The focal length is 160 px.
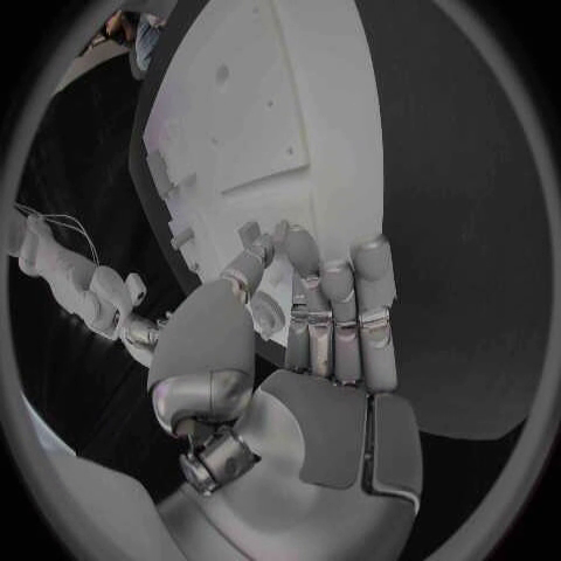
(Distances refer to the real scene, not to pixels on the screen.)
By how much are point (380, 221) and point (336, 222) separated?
3.4 centimetres

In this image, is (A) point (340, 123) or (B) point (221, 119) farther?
(B) point (221, 119)

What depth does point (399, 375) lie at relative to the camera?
164 millimetres

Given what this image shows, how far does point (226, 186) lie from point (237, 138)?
4.5cm

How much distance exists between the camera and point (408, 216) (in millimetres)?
84

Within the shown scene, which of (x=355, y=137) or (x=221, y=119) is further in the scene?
(x=221, y=119)

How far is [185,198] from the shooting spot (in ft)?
0.709

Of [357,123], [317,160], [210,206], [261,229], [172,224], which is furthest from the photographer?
[172,224]

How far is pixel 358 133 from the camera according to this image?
0.248 ft

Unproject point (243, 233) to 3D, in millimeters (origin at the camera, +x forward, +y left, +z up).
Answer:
(140, 36, 35)

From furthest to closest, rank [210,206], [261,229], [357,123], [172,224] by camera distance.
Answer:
[172,224], [210,206], [261,229], [357,123]

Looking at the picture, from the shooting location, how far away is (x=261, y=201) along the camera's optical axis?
13.4cm

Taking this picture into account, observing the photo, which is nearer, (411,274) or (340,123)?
(340,123)

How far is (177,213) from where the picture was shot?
26.1 cm

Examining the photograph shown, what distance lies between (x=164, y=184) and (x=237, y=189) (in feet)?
0.508

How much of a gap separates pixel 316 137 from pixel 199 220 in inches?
7.59

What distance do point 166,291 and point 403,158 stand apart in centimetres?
156.2

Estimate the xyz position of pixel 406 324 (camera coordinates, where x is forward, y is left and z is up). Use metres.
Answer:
(0.126, -0.123, -0.035)

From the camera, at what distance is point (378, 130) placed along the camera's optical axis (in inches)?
2.69

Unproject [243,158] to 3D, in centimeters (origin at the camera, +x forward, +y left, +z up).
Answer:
(12.0, 3.4, 8.5)

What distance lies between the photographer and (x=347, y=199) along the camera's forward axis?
10.2 centimetres

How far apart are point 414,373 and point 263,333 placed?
0.233 meters

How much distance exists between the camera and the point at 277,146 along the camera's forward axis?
10.0 centimetres
